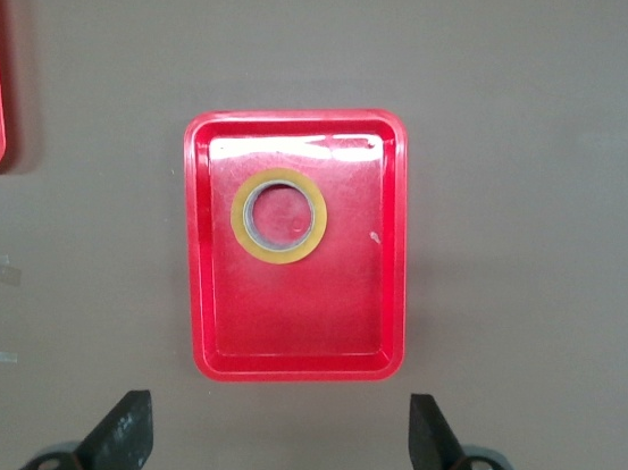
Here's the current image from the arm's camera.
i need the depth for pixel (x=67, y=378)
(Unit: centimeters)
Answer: Roughly 58.3 centimetres.
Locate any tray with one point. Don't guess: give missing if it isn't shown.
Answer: (x=299, y=316)
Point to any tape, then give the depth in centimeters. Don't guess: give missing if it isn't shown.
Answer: (x=277, y=213), 55.9 centimetres
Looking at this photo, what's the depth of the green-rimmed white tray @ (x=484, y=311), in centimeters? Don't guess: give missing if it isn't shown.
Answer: missing
